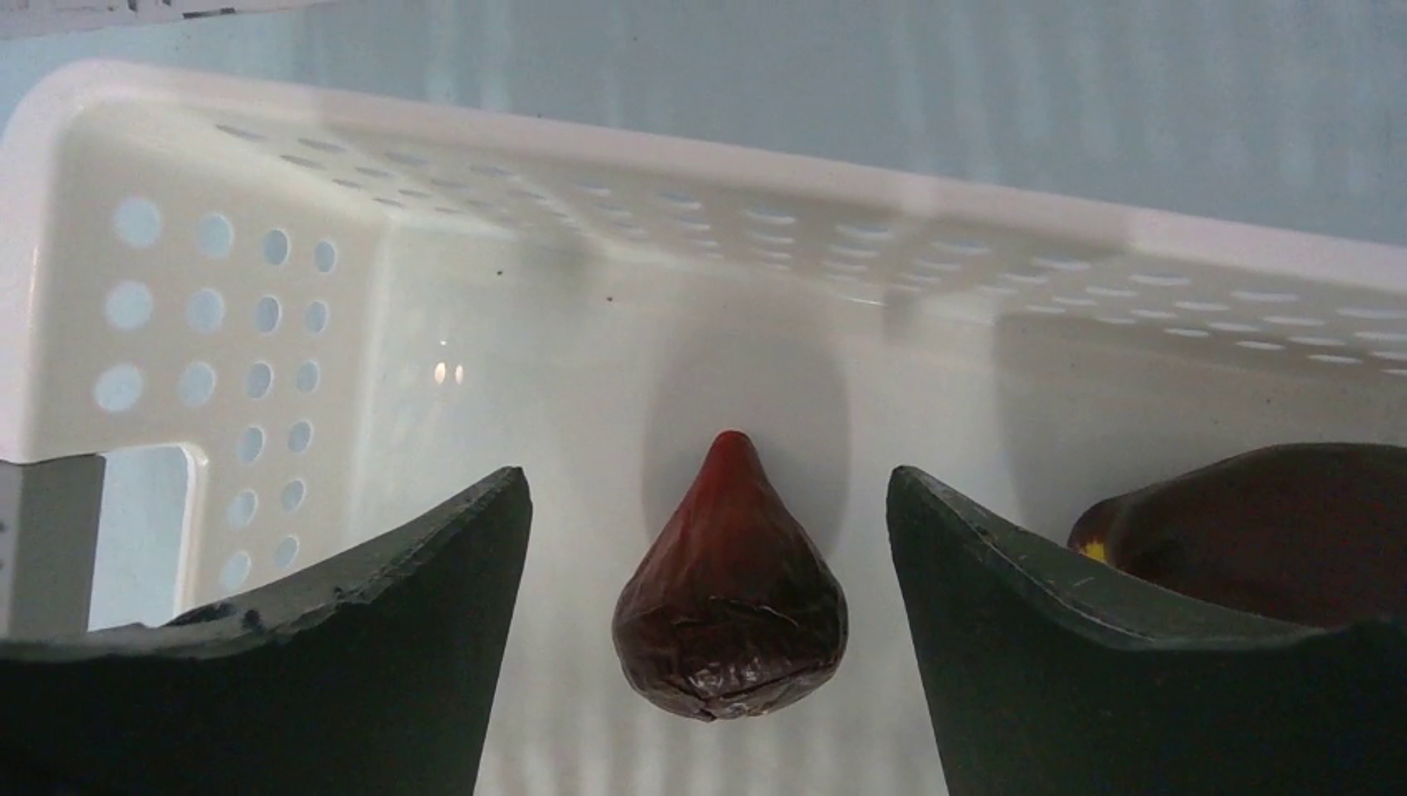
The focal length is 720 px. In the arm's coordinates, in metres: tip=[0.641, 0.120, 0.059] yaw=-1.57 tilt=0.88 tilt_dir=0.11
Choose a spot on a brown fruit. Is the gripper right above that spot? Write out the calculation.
Brown fruit: at (1268, 534)
Where the gripper would land: (716, 473)
Offset right in the picture: about 0.100 m
Offset up in the picture: about -0.005 m
Picture right, in the arm's axes = (cos(yaw), sin(yaw)) = (cos(-1.57), sin(-1.57)) = (0.001, -1.000)
Picture up, in the arm's axes = (-sin(yaw), cos(yaw)) = (1.000, 0.001)
Move = offset right * picture right + offset up * picture up = 0.100 * (0.001, -1.000) + (-0.005) * (1.000, 0.001) = (-0.005, -0.100) m
New position = tip + move = (0.641, 0.120) + (-0.005, -0.100) = (0.636, 0.020) m
Distance to move = sqrt((-0.005)^2 + (-0.100)^2) = 0.100 m
Lined up (within 0.02 m)? 0.100 >= 0.02, so no
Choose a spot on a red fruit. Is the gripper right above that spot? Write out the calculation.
Red fruit: at (730, 630)
Where the gripper would land: (716, 473)
Offset right in the picture: about 0.006 m
Offset up in the picture: about -0.027 m
Picture right, in the arm's axes = (cos(yaw), sin(yaw)) = (cos(-1.57), sin(-1.57)) = (0.001, -1.000)
Picture up, in the arm's axes = (-sin(yaw), cos(yaw)) = (1.000, 0.001)
Move = offset right * picture right + offset up * picture up = 0.006 * (0.001, -1.000) + (-0.027) * (1.000, 0.001) = (-0.027, -0.006) m
New position = tip + move = (0.641, 0.120) + (-0.027, -0.006) = (0.614, 0.114) m
Distance to move = sqrt((-0.027)^2 + (-0.006)^2) = 0.028 m
Lined up (within 0.02 m)? 0.028 >= 0.02, so no
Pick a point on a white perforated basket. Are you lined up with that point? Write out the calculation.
White perforated basket: at (369, 294)
Where the gripper would land: (716, 473)
Offset right in the picture: about -0.094 m
Offset up in the picture: about 0.045 m
Picture right, in the arm's axes = (cos(yaw), sin(yaw)) = (cos(-1.57), sin(-1.57)) = (0.001, -1.000)
Picture up, in the arm's axes = (-sin(yaw), cos(yaw)) = (1.000, 0.001)
Move = offset right * picture right + offset up * picture up = -0.094 * (0.001, -1.000) + 0.045 * (1.000, 0.001) = (0.045, 0.094) m
New position = tip + move = (0.641, 0.120) + (0.045, 0.094) = (0.686, 0.214) m
Distance to move = sqrt(0.045^2 + 0.094^2) = 0.104 m
Lined up (within 0.02 m)? 0.104 >= 0.02, so no
